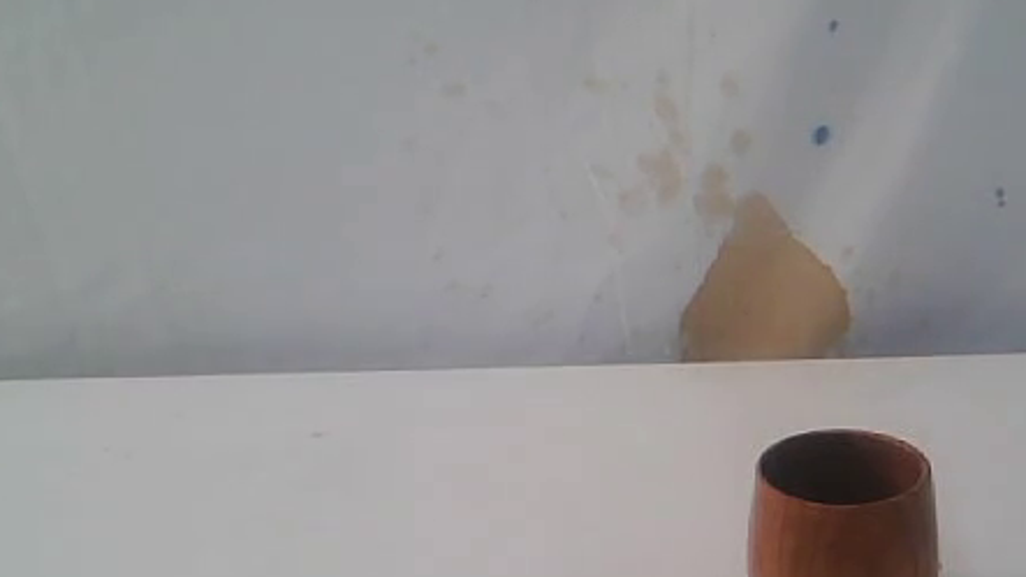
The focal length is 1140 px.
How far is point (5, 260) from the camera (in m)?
0.777
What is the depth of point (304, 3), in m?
0.691
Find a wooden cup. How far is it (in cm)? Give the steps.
Location: (841, 548)
Endpoints: (749, 550), (936, 550)
Size in pixels = 936 − 749 = 187 px
Physical size ≈ 7.0 cm
Distance = focal length × physical size ÷ size in pixels = 1140 × 7.0 ÷ 187 = 42.7 cm
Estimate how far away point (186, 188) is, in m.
0.747
